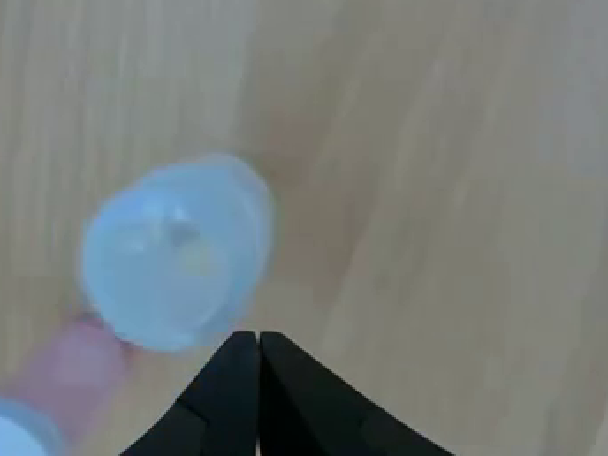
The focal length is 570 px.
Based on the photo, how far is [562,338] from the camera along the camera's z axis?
0.168 metres

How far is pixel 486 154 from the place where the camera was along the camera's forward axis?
0.156m

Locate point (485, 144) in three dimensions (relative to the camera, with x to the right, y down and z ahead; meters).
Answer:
(0.044, -0.021, 0.155)

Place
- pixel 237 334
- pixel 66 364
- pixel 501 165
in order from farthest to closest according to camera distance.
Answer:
1. pixel 501 165
2. pixel 66 364
3. pixel 237 334

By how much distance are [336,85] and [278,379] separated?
3.57 inches

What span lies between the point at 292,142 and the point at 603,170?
0.077 m

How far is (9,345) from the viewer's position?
0.165 meters

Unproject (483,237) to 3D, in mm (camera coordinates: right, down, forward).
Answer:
(46, 3, 161)

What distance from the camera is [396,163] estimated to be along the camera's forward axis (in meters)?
0.156

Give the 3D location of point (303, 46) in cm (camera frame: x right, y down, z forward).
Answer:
(-0.1, -4.6, 14.9)

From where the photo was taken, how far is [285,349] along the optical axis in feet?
0.306

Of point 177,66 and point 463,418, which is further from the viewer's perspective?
point 463,418

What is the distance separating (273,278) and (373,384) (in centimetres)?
4.3

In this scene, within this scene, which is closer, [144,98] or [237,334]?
[237,334]

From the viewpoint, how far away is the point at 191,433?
63 mm

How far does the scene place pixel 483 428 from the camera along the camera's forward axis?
174mm

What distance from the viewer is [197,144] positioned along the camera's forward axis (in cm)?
15.3

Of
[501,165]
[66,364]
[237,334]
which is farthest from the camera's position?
[501,165]

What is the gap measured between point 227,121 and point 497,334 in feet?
0.310

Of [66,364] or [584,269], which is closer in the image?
[66,364]

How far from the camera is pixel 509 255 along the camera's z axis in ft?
0.531

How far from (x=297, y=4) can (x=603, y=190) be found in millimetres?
90
